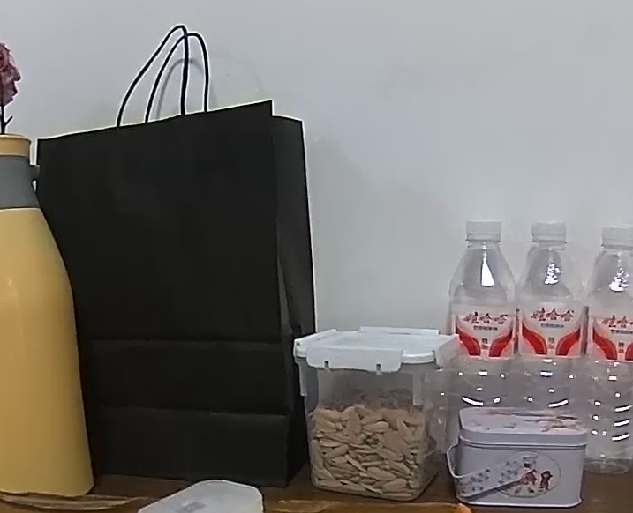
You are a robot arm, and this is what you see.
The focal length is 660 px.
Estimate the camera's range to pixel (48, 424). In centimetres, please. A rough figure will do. 48 centimetres.
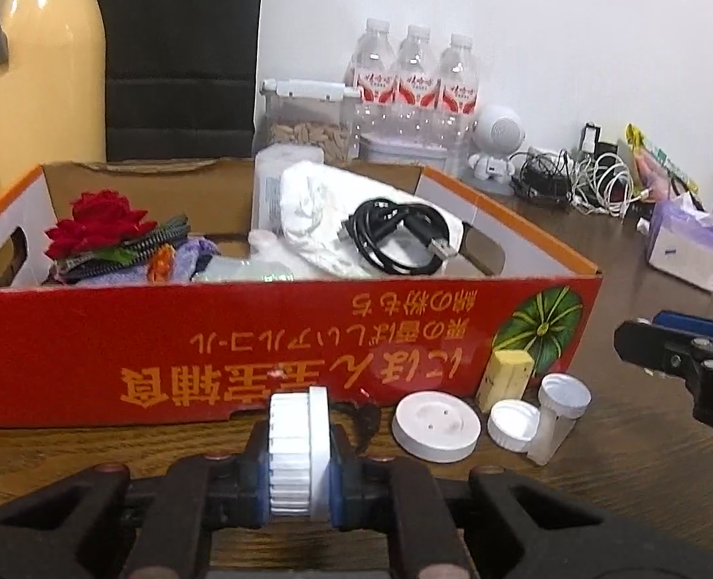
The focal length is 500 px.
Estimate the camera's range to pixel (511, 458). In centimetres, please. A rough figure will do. 21 centimetres.
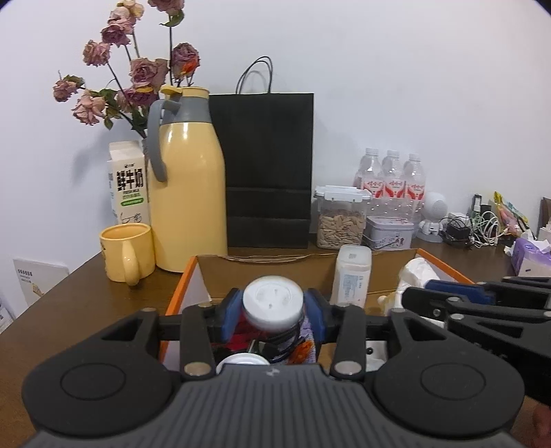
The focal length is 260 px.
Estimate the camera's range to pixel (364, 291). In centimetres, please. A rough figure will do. 28 centimetres.
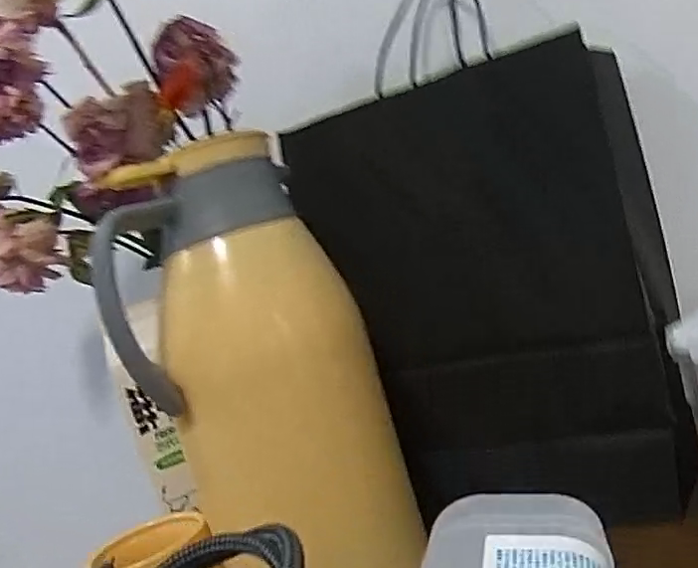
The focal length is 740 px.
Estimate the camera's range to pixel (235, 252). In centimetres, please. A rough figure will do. 44 centimetres.
